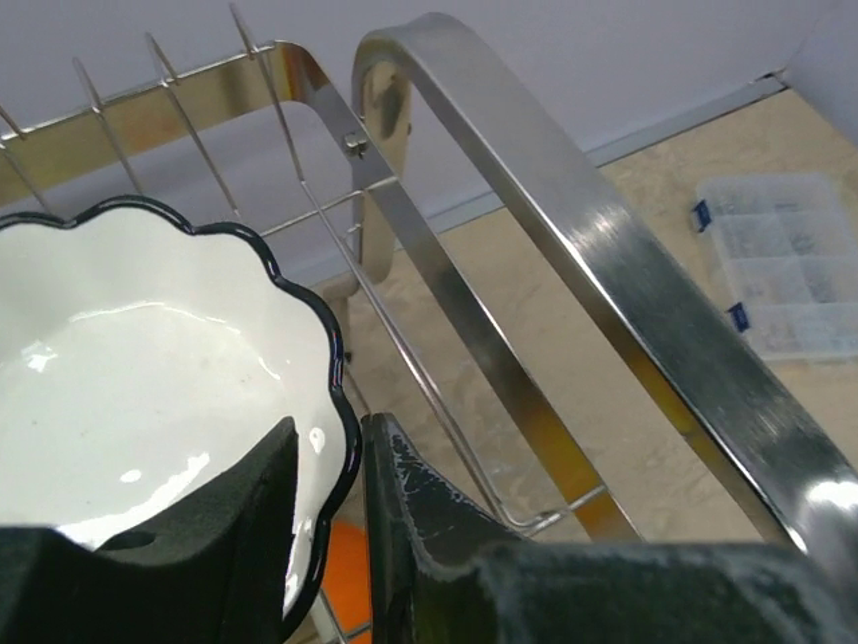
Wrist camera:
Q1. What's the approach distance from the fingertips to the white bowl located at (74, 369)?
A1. That'd be 2.8 cm.

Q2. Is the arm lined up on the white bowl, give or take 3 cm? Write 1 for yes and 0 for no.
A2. 0

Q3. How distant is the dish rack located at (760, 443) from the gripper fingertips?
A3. About 9.1 cm from the dish rack.

